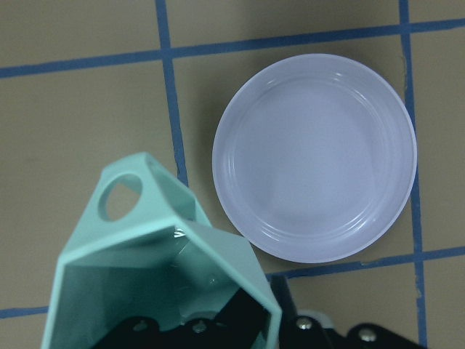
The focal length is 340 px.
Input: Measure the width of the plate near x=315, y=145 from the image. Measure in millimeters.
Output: Close to 198 mm.
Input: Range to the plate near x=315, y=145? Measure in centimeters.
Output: I'd say 34 cm.
